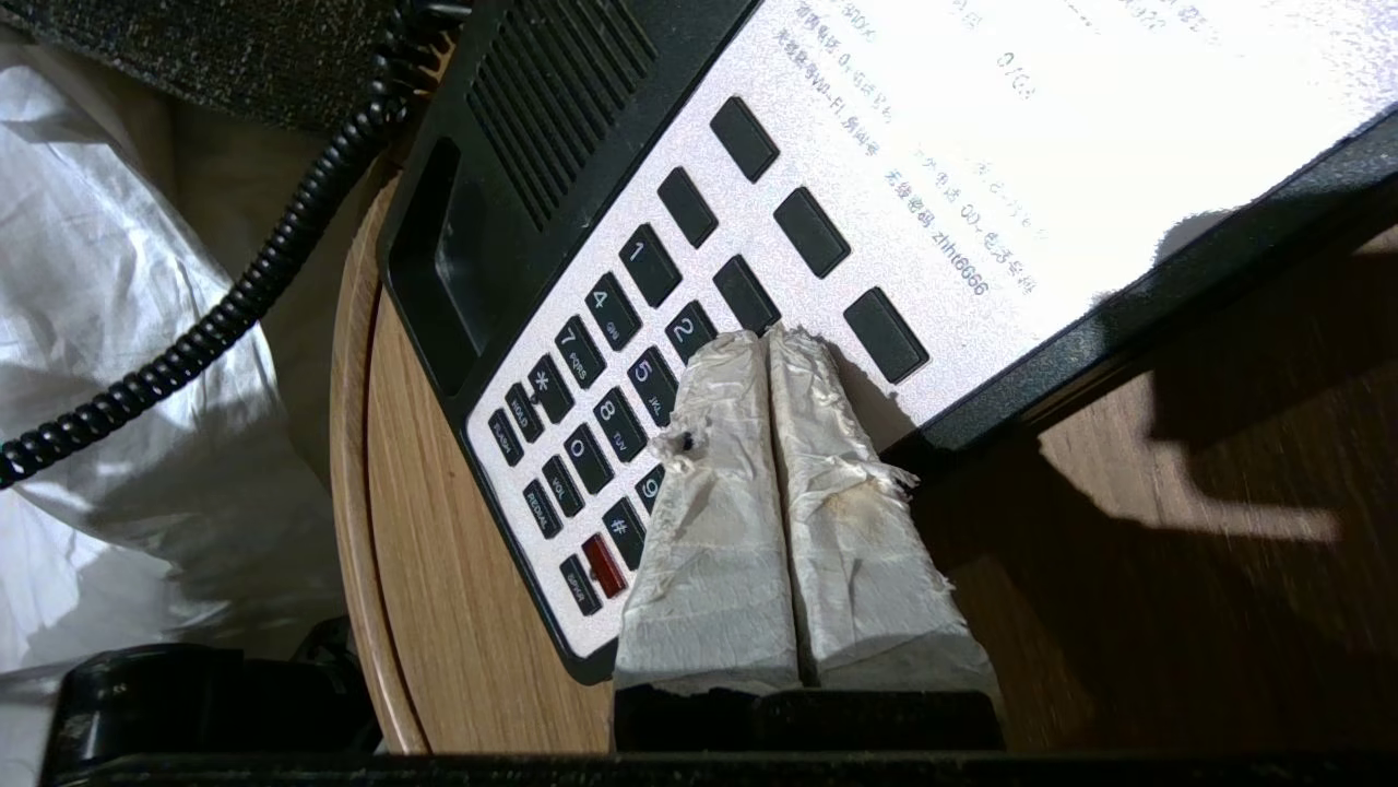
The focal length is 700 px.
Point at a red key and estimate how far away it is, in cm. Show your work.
Pixel: (594, 548)
Edges: (588, 539), (618, 594)
Span in pixels = sqrt((618 - 588)^2 + (594 - 539)^2) = 63 px
True span: about 1.5 cm
Distance = focal length * true span / span in pixels = 700 * 1.5 / 63 = 16.7 cm
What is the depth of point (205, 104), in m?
0.35
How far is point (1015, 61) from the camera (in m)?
0.09
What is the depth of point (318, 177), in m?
0.25
